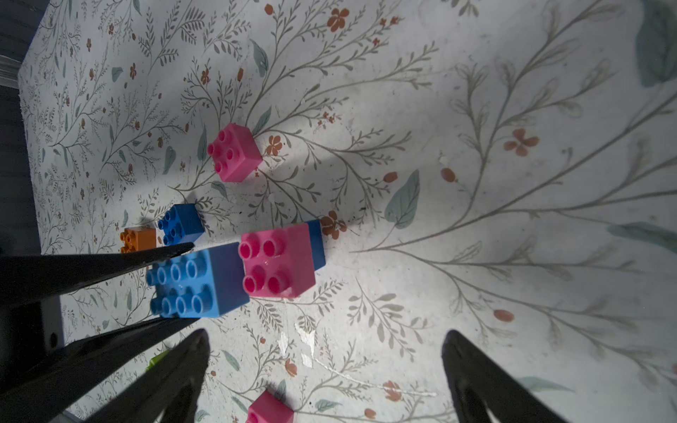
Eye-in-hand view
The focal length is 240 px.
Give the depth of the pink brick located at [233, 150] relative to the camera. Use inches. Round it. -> Depth: 7 inches.
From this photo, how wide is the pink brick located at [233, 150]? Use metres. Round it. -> I'd put it at 0.04 metres.
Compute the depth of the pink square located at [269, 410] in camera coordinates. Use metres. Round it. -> 0.19 metres.
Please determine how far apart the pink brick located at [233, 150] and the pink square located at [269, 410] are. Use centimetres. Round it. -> Straight line: 19 centimetres.
